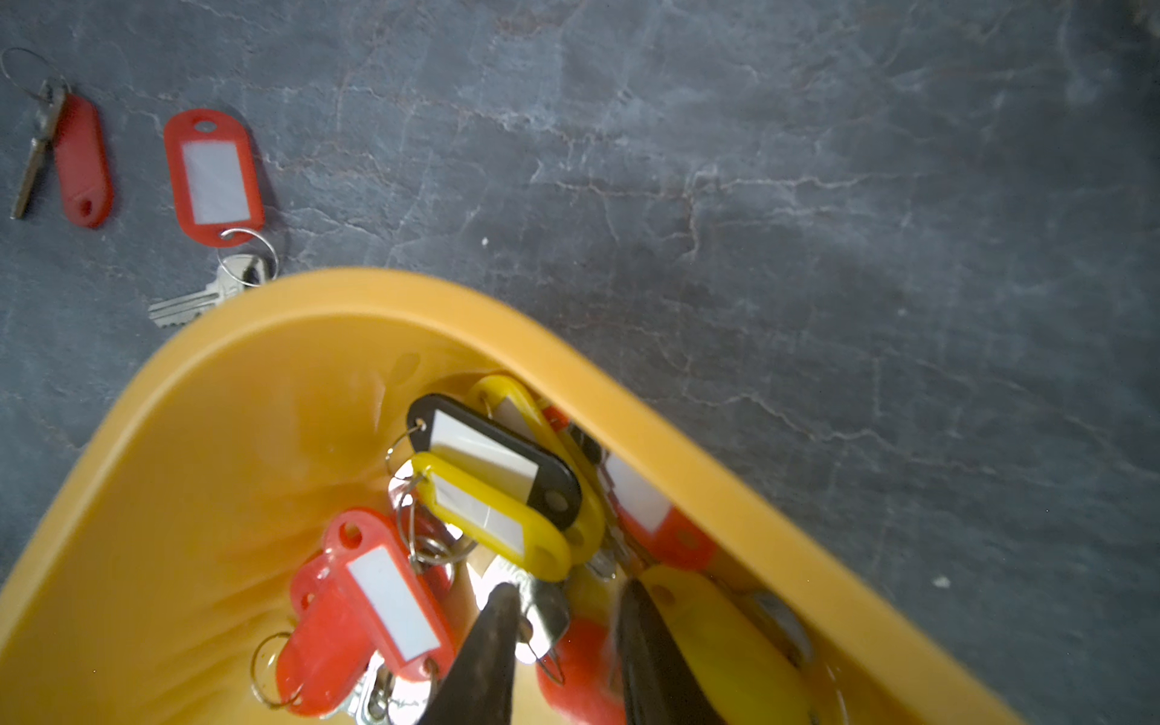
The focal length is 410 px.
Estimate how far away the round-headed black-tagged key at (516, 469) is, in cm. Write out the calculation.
Physical size ~ 4.7 cm
Edge pixels: (408, 410), (580, 504)
Apparent size = sqrt((580 - 408)**2 + (504 - 410)**2) = 196 px
Distance from the camera = focal length * physical size / apparent size = 410 * 4.7 / 196 = 9.8 cm
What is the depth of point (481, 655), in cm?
7.0
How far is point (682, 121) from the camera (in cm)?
10.9
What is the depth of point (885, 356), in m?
0.096
